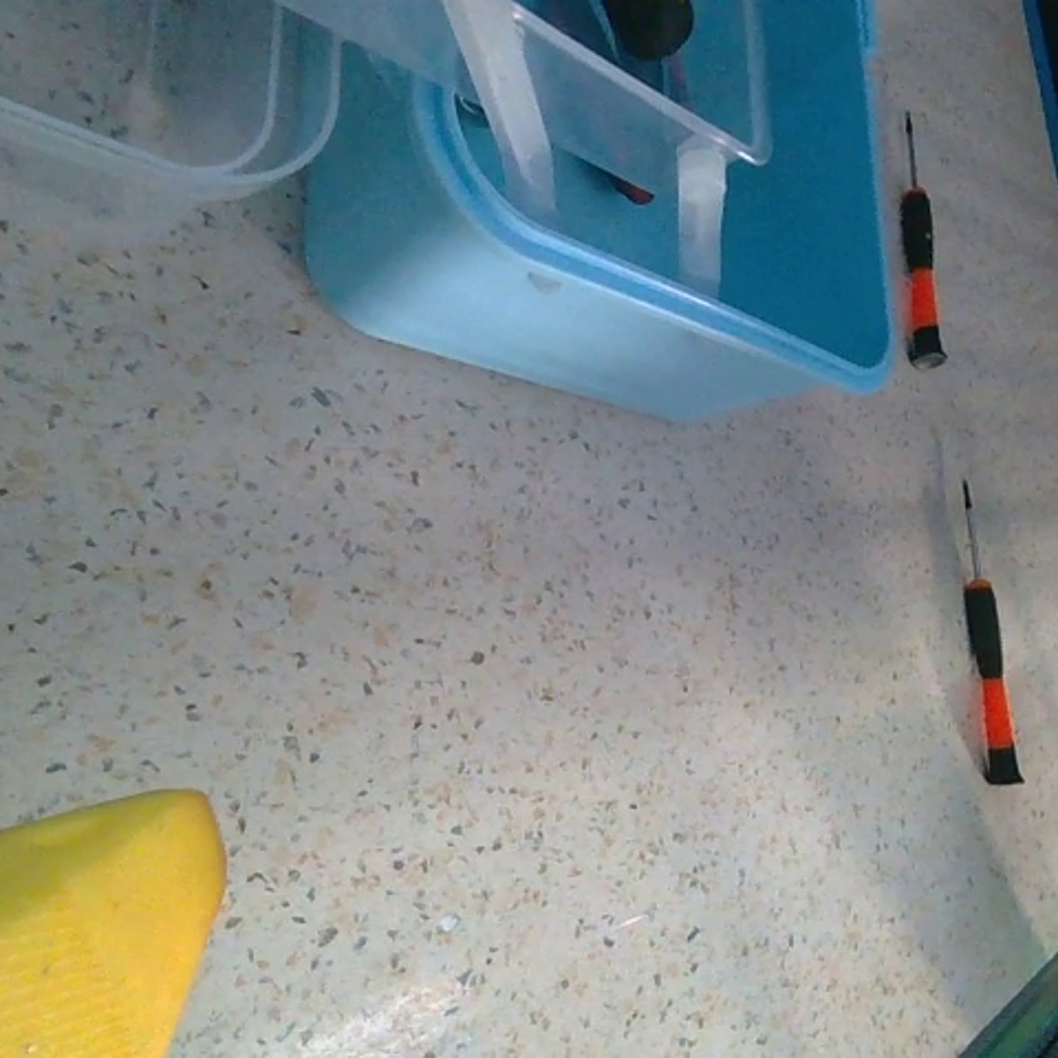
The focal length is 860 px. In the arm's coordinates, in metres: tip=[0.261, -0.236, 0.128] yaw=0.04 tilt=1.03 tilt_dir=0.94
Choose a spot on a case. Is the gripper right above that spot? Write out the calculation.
Case: at (589, 309)
Spot straight below the gripper: (236, 801)
Gap right in the image: about 0.040 m
Gap up in the image: about 0.102 m
Image right, in the arm's axes = (cos(yaw), sin(yaw)) = (cos(0.04), sin(0.04)) = (0.999, 0.040)
Image up, in the arm's axes = (-sin(yaw), cos(yaw)) = (-0.040, 0.999)
Move = gap right * image right + gap up * image up = 0.040 * (0.999, 0.040) + 0.102 * (-0.040, 0.999) = (0.036, 0.103) m
Goal = tip + move = (0.261, -0.236) + (0.036, 0.103) = (0.297, -0.133) m
Length of the move = sqrt(0.036^2 + 0.103^2) = 0.109 m
Lined up (within 0.02 m)? 0.109 >= 0.02, so no
